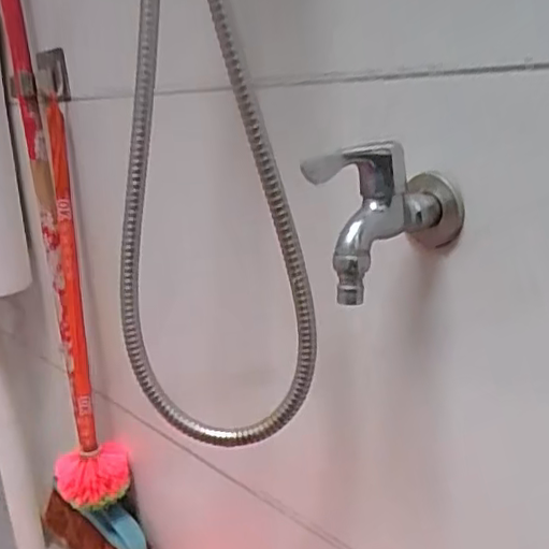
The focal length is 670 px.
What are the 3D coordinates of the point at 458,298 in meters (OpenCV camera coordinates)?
(0.118, 0.015, 0.429)

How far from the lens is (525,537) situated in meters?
0.496

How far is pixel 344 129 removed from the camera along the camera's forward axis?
0.530 m

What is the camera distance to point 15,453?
121.4 cm

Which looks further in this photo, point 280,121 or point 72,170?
point 72,170

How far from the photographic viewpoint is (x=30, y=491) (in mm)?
1234

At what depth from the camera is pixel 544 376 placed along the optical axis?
42.4 cm

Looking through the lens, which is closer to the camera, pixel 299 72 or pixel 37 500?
pixel 299 72

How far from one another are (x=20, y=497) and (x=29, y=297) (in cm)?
39.0

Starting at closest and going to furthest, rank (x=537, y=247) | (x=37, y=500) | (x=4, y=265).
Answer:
1. (x=537, y=247)
2. (x=4, y=265)
3. (x=37, y=500)

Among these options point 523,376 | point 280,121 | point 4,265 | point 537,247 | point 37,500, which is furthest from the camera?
point 37,500

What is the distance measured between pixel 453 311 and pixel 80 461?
618 mm

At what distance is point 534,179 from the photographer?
1.233 feet

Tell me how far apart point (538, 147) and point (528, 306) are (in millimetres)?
95

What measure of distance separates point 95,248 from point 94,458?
319 millimetres

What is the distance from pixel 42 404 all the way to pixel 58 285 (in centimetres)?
36.7

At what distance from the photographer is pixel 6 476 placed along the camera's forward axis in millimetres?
1234

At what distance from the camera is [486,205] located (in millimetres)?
405

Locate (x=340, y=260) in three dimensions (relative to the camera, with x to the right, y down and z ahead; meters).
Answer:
(0.038, -0.008, 0.384)

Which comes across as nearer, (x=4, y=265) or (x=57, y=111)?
(x=57, y=111)

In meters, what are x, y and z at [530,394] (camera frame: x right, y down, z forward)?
(0.170, 0.080, 0.441)

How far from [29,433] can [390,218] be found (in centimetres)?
98.7

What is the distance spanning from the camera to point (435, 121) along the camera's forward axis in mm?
452
